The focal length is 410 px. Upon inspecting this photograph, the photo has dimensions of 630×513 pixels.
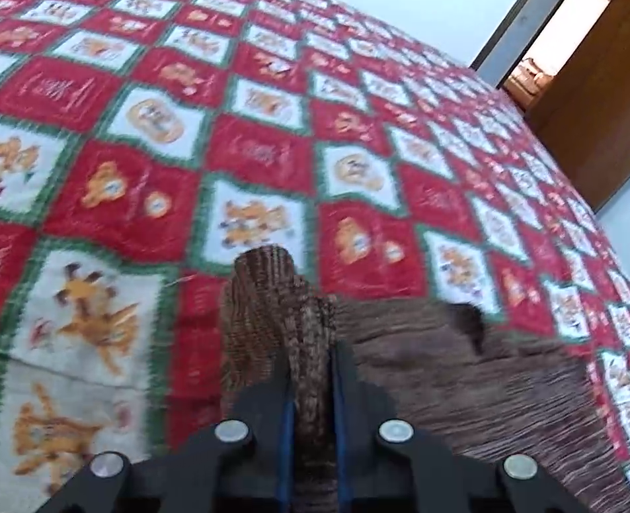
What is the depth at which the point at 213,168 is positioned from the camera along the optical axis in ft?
0.976

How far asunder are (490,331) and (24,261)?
31.9 cm

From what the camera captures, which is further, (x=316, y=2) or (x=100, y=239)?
(x=316, y=2)

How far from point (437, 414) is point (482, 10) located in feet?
7.343

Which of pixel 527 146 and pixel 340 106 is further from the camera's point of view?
pixel 527 146

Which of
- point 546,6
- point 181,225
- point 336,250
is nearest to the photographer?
point 181,225

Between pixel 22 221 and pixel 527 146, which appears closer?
pixel 22 221

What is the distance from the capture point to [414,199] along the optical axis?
389mm

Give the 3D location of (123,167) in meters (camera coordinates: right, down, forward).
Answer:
(-0.133, -0.062, 0.254)

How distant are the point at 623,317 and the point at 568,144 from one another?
212.6 centimetres

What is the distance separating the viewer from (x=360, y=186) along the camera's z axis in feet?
1.192

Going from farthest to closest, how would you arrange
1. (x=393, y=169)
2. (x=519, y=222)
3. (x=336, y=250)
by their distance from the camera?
(x=519, y=222), (x=393, y=169), (x=336, y=250)

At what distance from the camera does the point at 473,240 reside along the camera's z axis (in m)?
0.393

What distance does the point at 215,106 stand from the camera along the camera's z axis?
355mm

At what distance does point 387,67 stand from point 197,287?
2.023ft

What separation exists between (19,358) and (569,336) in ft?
1.608

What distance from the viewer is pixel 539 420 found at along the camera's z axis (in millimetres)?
258

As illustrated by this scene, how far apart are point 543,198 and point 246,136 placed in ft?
1.775

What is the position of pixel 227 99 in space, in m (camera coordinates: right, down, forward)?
(-0.087, -0.154, 0.371)

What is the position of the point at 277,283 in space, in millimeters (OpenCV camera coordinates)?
(-12, 9, 127)

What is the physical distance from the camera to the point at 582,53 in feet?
6.626

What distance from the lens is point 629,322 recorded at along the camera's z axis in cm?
49.9

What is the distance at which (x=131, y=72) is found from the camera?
325mm
